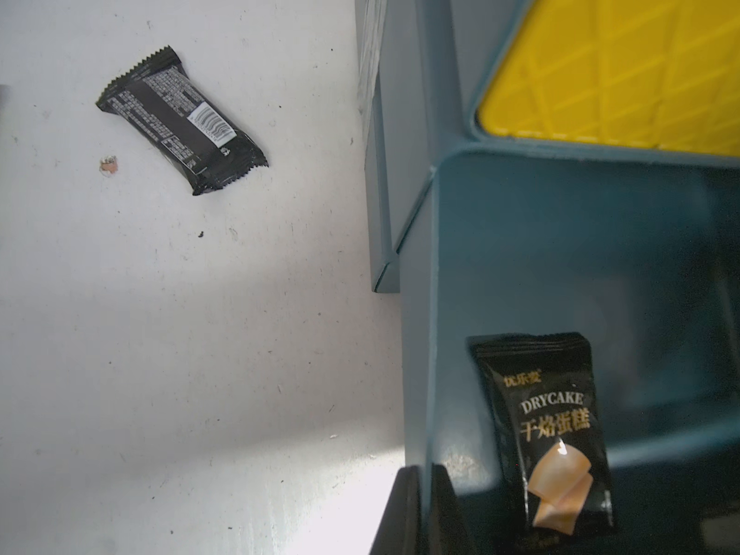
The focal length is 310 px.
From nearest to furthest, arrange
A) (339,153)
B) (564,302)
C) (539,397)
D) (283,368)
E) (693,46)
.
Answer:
1. (693,46)
2. (539,397)
3. (564,302)
4. (283,368)
5. (339,153)

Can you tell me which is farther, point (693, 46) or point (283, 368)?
point (283, 368)

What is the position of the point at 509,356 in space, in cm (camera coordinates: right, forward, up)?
(6.8, 14.4, -3.6)

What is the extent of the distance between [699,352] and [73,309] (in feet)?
1.15

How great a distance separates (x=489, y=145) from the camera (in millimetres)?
62

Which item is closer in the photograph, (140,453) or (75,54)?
(140,453)

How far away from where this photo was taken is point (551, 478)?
0.13 m

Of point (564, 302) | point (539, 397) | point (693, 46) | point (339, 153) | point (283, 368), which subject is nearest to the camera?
point (693, 46)

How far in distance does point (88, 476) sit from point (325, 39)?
30.0 cm

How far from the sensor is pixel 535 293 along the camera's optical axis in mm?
159

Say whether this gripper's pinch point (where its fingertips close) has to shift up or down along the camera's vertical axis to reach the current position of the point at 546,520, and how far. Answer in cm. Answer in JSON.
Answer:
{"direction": "down", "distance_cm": 4.6}

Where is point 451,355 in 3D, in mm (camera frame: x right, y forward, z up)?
(41, 152, -37)

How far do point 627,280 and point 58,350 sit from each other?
315 mm

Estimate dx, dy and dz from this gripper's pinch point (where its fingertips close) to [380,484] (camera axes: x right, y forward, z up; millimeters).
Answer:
(0, 94, -67)

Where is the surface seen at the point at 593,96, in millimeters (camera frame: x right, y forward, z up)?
(41, 55, 31)

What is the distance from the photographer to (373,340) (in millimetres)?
205

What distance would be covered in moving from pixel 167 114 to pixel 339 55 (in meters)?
0.13

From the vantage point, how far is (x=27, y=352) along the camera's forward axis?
17.7 cm

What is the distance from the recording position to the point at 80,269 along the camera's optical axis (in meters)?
0.19

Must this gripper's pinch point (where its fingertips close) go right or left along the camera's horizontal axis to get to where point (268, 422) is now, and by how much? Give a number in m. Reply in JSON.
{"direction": "left", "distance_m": 0.067}

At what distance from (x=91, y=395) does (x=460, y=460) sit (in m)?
0.20

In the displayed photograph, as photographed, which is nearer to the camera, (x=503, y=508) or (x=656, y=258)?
(x=503, y=508)

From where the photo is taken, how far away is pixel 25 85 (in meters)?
0.20

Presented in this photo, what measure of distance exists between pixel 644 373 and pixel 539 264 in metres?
0.08

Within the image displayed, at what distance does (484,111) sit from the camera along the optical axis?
0.193 feet

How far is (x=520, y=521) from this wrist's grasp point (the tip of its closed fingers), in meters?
0.09

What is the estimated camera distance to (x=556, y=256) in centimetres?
16.2
